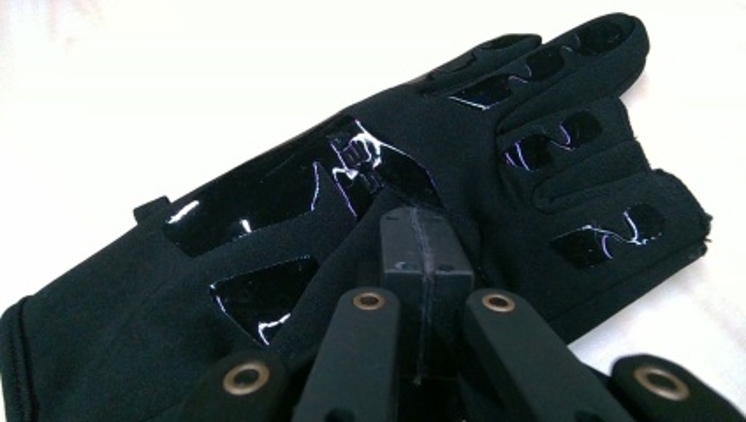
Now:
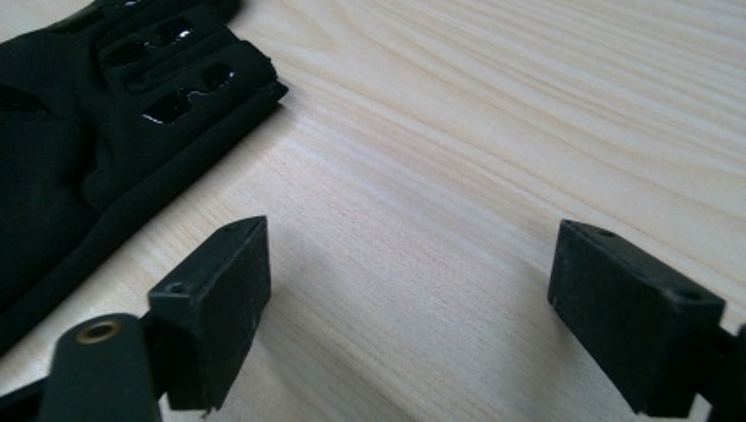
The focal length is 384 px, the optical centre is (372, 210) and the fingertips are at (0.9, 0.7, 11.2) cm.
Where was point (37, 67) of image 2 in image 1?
[437, 143]
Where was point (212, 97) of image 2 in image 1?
[632, 251]
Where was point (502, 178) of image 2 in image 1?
out of view
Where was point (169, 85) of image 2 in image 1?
[581, 213]
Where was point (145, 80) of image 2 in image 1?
[549, 193]
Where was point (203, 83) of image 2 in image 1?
[625, 227]
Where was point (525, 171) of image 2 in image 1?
out of view
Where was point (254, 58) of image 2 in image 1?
[689, 210]
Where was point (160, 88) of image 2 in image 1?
[571, 214]
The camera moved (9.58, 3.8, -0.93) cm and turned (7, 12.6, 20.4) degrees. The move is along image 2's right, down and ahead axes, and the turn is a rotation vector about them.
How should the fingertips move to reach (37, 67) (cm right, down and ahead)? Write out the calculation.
In image 1: (437, 143)
Lens distortion: small
Without the rotation = (437, 143) rotated by (-7, -12.6, -20.4) degrees = (335, 187)
Shift in x = 335 - 37 = 298 px
Pixels from centre = 335 - 372 = -37 px
Depth = (focal length * move right - pixels from centre * move ahead) / shift = (384 * 9.58 - (-37) * (-0.93)) / 298 = (3678.72 - 34.41) / 298 = 3644.31 / 298 = 12.2 cm
Right of the camera = (x - centre x) * depth / focal length = (37 - 372) * 12.2 / 384 = -10.6 cm
Down from the camera = (y - centre y) * depth / focal length = (67 - 210) * 12.2 / 384 = -4.5 cm
Offset = (right, down, depth) - fingertips = (-10.6, -4.5, 12.2) - (0.9, 0.7, 11.2) = (-11.5, -5.2, 1.0) cm
Would closing now pinch that exact spot? no
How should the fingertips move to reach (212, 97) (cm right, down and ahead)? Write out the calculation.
In image 1: (632, 251)
Lens distortion: small
Without the rotation = (632, 251) rotated by (-7, -12.6, -20.4) degrees = (532, 221)
Shift in x = 532 - 212 = 320 px
Pixels from centre = 532 - 372 = 160 px
Depth = (focal length * move right - pixels from centre * move ahead) / shift = (384 * 9.58 - 160 * (-0.93)) / 320 = (3678.72 - (-148.8)) / 320 = 3827.52 / 320 = 12.0 cm
Right of the camera = (x - centre x) * depth / focal length = (212 - 372) * 12.0 / 384 = -5.0 cm
Down from the camera = (y - centre y) * depth / focal length = (97 - 210) * 12.0 / 384 = -3.5 cm
Offset = (right, down, depth) - fingertips = (-5.0, -3.5, 12.0) - (0.9, 0.7, 11.2) = (-5.9, -4.2, 0.8) cm
Would closing now pinch that exact spot? no
